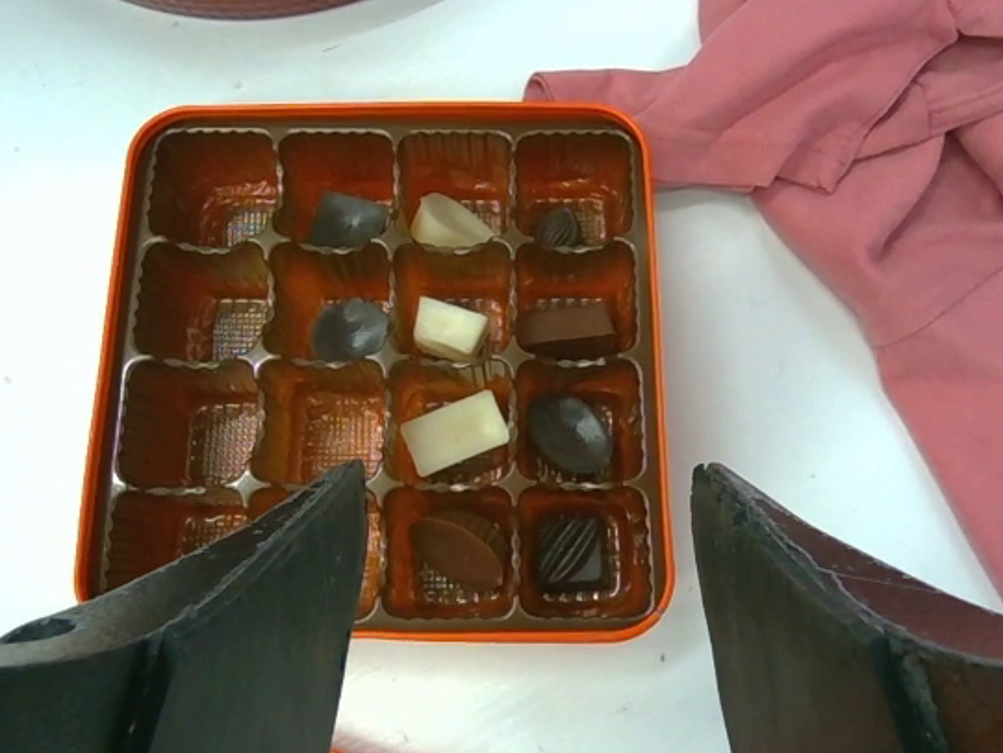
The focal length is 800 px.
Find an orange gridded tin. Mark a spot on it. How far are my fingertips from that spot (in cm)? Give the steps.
Where the fingertips would meet: pixel (526, 479), depth ≈ 15.0 cm
Orange gridded tin: pixel (230, 418), depth ≈ 29.6 cm
Ahead = object depth - fingertip depth = 29.6 - 15.0 = 14.6 cm
Right of the fingertips ≈ -11.1 cm
Down from the fingertips ≈ -0.6 cm
Distance = √(ahead² + right² + down²) = √(14.6² + (-11.1)² + (-0.6)²) = 18.4 cm
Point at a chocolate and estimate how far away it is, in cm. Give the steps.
Location: (570, 436)
Edges: (529, 435), (609, 435)
Apparent size = 609 - 529 = 80 px
Physical size ≈ 2.8 cm
Distance = focal length × physical size / apparent size = 800 × 2.8 / 80 = 28.0 cm
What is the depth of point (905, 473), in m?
0.313
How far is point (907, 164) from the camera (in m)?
0.324
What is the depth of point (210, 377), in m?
0.280
